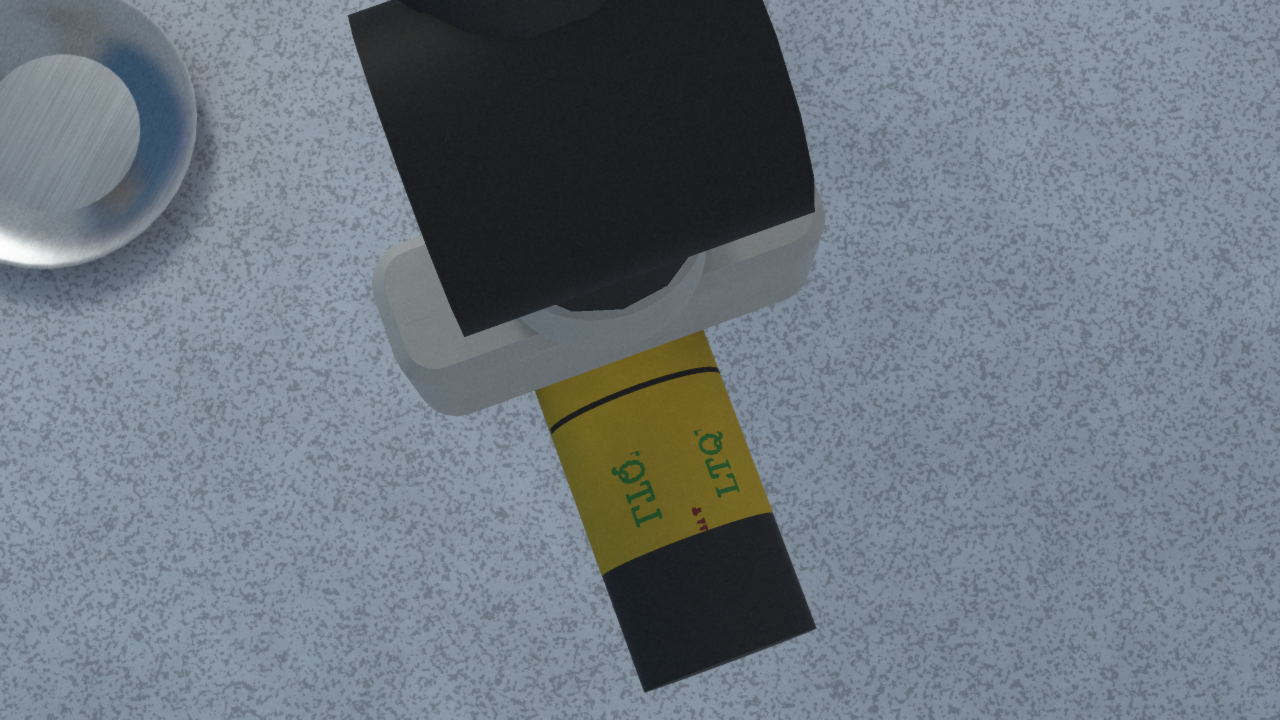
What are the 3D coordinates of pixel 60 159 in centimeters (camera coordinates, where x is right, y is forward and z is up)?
(-30.4, 101.4, 10.5)

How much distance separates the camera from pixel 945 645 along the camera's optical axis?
0.972 metres

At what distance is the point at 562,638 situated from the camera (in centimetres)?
97.5

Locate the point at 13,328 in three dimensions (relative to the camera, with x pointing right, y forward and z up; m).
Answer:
(-0.325, 1.004, 0.016)

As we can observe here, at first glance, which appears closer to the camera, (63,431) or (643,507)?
(643,507)

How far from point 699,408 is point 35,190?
525mm

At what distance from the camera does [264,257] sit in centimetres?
100.8

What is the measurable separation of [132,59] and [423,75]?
26.78 inches

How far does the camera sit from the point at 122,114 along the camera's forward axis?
3.338 feet

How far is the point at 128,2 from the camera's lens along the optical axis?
1011 mm

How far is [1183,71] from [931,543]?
0.931ft

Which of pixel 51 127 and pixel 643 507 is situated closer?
pixel 643 507

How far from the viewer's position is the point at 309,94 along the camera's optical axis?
1.022 meters

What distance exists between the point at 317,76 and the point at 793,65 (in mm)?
252

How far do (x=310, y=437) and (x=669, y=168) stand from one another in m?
0.636

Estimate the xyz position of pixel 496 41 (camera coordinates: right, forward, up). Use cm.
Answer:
(-2.8, 38.4, 6.3)

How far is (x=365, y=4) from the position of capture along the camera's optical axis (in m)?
1.030

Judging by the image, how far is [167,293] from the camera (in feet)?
3.300

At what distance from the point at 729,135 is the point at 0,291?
0.714m

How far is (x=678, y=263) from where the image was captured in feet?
1.555
